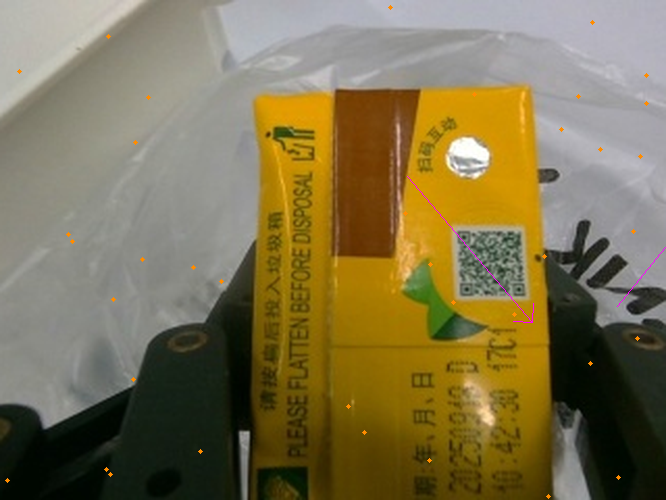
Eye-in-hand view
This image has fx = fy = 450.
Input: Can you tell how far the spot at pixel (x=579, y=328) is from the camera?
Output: Approx. 73 millimeters.
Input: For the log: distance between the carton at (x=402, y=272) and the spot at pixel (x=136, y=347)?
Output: Approx. 153 millimeters.
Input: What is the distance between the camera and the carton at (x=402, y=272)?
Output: Approx. 70 millimeters.
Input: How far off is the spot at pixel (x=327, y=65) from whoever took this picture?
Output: Approx. 125 millimeters.
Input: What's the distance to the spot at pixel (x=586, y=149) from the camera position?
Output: Approx. 187 millimeters.
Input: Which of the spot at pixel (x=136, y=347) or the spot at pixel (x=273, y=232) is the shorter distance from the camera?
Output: The spot at pixel (x=273, y=232).
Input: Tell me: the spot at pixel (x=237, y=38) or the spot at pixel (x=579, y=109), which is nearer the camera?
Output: The spot at pixel (x=579, y=109).
